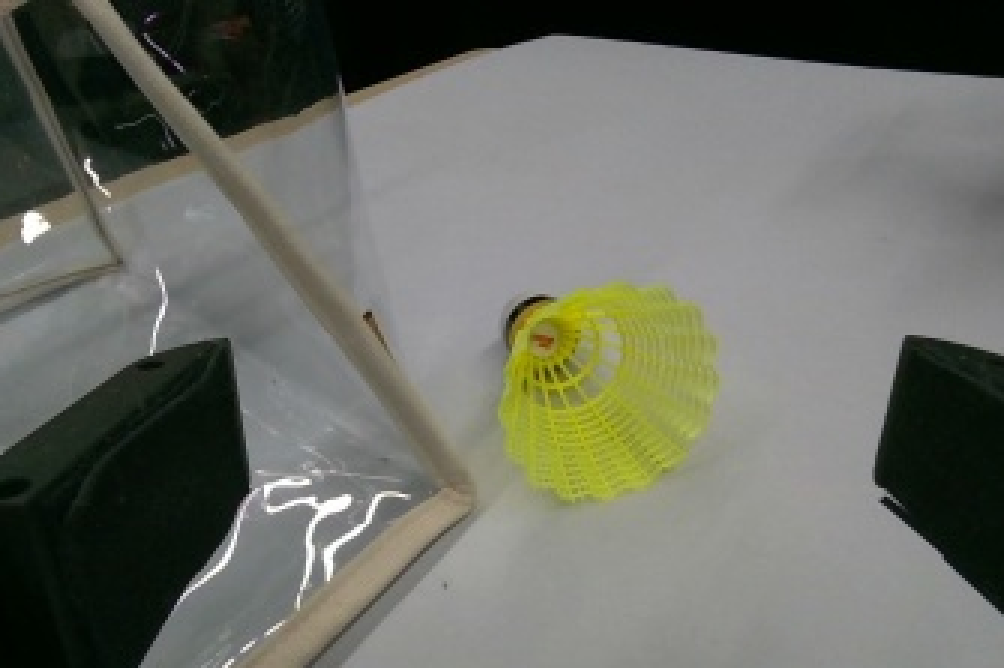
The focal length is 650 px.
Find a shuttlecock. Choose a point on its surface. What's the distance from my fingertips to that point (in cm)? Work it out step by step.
Where the fingertips would meet: at (574, 397), depth ≈ 11.2 cm
Shuttlecock: at (609, 393), depth ≈ 21.1 cm
Ahead = object depth - fingertip depth = 21.1 - 11.2 = 9.9 cm
Right of the fingertips ≈ 2.1 cm
Down from the fingertips ≈ 0.5 cm
Straight-line distance = sqrt(ahead^2 + right^2 + down^2) = sqrt(9.9^2 + 2.1^2 + 0.5^2) = 10.1 cm
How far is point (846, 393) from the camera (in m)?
0.216
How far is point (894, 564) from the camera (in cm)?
16.4
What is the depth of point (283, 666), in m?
0.144
